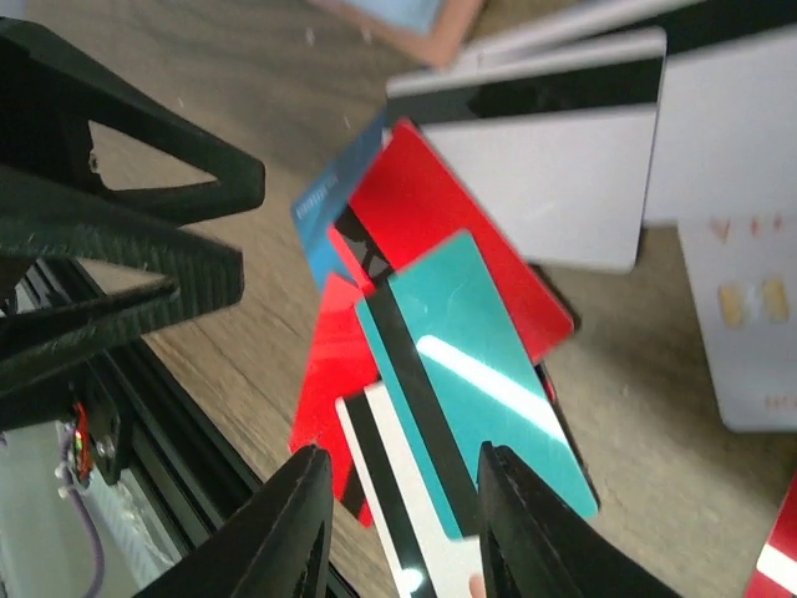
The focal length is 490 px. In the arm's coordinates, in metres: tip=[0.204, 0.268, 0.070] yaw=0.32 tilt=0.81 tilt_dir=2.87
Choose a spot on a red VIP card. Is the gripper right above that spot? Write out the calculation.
Red VIP card: at (341, 366)
Going straight down, the gripper lands at: (530, 419)
Error right in the image ≈ -0.079 m
Error up in the image ≈ 0.006 m
Image right, in the arm's axes = (cos(yaw), sin(yaw)) = (cos(0.32), sin(0.32)) = (0.949, 0.315)
Image up, in the arm's axes = (-sin(yaw), cos(yaw)) = (-0.315, 0.949)
Move = error right × image right + error up × image up = -0.079 × (0.949, 0.315) + 0.006 × (-0.315, 0.949) = (-0.077, -0.019) m
Goal = tip + move = (0.204, 0.268) + (-0.077, -0.019) = (0.127, 0.249) m
Length of the move = √((-0.077)² + (-0.019)²) = 0.079 m
Lined up (within 0.02 m)? 0.079 ≥ 0.02, so no
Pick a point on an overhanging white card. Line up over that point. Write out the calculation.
Overhanging white card: at (546, 136)
Going straight down, the gripper lands at: (530, 419)
Error right in the image ≈ 0.006 m
Error up in the image ≈ 0.077 m
Image right, in the arm's axes = (cos(yaw), sin(yaw)) = (cos(0.32), sin(0.32)) = (0.949, 0.315)
Image up, in the arm's axes = (-sin(yaw), cos(yaw)) = (-0.315, 0.949)
Move = error right × image right + error up × image up = 0.006 × (0.949, 0.315) + 0.077 × (-0.315, 0.949) = (-0.019, 0.075) m
Goal = tip + move = (0.204, 0.268) + (-0.019, 0.075) = (0.185, 0.343) m
Length of the move = √((-0.019)² + 0.075²) = 0.077 m
Lined up before the move (within 0.02 m)? 0.077 ≥ 0.02, so no
